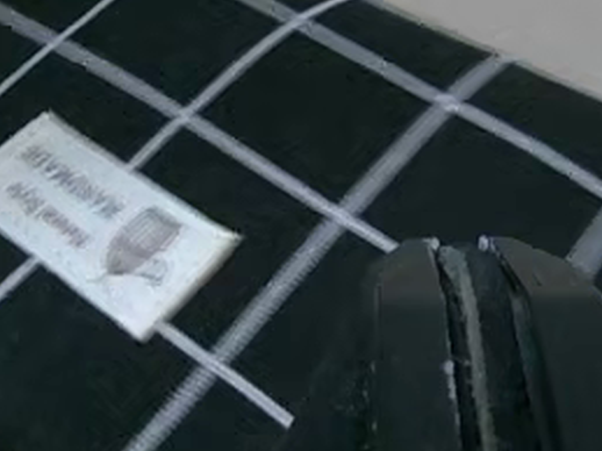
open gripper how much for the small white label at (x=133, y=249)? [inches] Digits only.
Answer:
1.0
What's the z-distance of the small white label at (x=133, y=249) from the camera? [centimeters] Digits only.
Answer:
17.2
